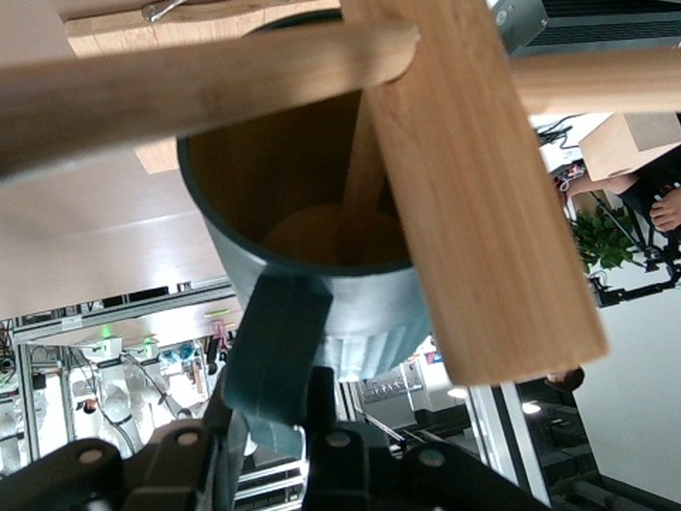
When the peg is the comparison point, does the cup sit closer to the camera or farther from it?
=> farther
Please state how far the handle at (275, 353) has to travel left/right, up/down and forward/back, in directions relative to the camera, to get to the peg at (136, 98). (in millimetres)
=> left by 14, then up by 45, then back by 51
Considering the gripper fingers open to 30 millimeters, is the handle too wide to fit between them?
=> No.
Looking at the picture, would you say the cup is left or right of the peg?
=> right
